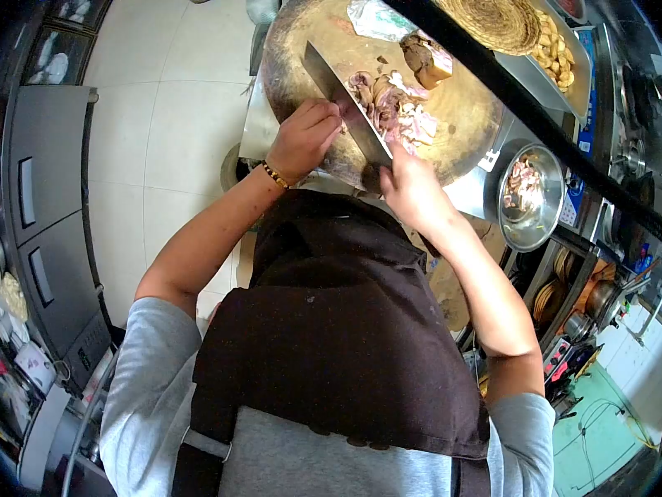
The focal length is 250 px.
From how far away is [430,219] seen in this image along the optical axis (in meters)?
0.250

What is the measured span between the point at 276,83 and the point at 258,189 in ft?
0.522

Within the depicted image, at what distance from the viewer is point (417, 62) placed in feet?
0.938

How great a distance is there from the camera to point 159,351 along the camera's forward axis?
184 millimetres

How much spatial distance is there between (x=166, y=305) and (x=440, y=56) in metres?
0.481

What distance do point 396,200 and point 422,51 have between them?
0.789ft

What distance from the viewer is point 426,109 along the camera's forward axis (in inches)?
13.33

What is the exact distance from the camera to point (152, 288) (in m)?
0.248

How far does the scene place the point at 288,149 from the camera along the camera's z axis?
30.0 cm

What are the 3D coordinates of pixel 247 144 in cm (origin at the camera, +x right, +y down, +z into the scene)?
(-15.6, -19.3, 42.8)

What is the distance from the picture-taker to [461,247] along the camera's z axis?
24.6cm

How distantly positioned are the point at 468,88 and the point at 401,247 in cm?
30.7

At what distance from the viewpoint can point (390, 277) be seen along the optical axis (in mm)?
264

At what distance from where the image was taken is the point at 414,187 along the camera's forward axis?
0.821 feet

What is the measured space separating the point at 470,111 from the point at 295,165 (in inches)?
12.25

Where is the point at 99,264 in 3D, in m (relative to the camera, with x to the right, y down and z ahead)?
(-1.568, 0.099, 1.178)

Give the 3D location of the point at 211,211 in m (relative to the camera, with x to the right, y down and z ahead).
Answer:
(-0.153, -0.048, 0.298)
